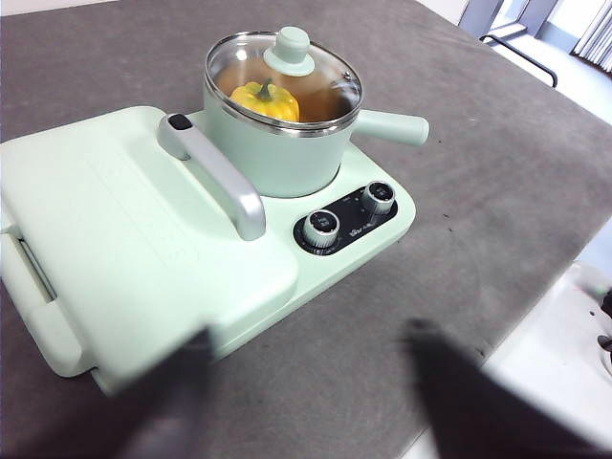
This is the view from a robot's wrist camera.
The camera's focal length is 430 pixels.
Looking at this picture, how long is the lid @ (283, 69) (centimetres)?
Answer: 15.2 centimetres, roughly.
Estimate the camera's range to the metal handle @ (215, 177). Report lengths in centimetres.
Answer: 35.0 centimetres, roughly.
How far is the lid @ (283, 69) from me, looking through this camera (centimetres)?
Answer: Depth: 39.7 centimetres.
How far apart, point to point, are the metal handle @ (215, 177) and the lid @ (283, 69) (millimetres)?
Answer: Roughly 126 millimetres in a straight line.
